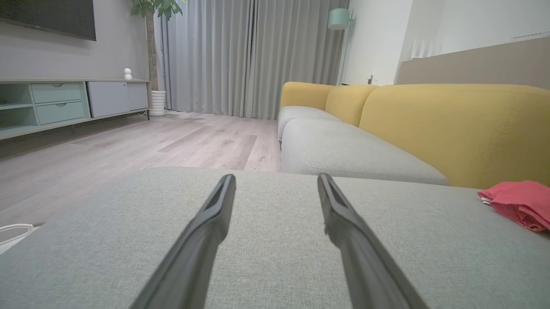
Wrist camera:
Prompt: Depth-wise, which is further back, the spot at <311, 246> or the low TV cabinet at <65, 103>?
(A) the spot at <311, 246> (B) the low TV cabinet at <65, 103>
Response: (B) the low TV cabinet at <65, 103>

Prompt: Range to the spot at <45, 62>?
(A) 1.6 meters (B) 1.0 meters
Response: (A) 1.6 meters

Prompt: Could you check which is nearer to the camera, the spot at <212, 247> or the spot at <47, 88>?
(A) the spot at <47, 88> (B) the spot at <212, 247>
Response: (B) the spot at <212, 247>

